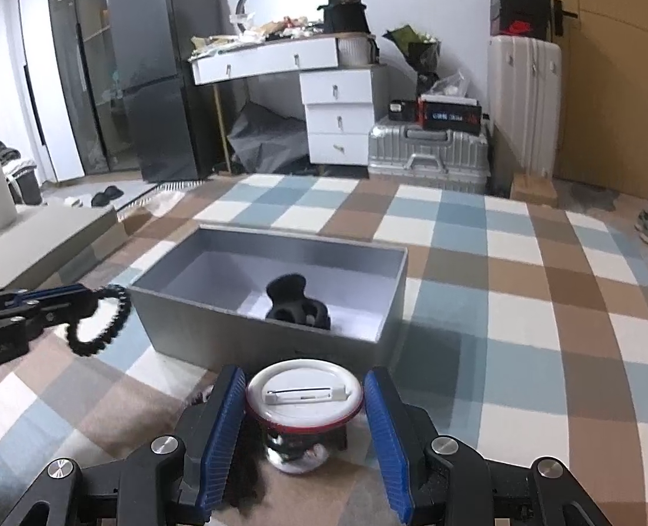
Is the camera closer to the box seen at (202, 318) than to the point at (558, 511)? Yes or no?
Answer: no
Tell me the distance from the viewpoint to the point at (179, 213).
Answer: 50 cm
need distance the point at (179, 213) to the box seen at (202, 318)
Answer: 33 cm
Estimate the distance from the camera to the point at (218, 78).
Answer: 163 cm
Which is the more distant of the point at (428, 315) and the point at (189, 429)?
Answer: the point at (428, 315)
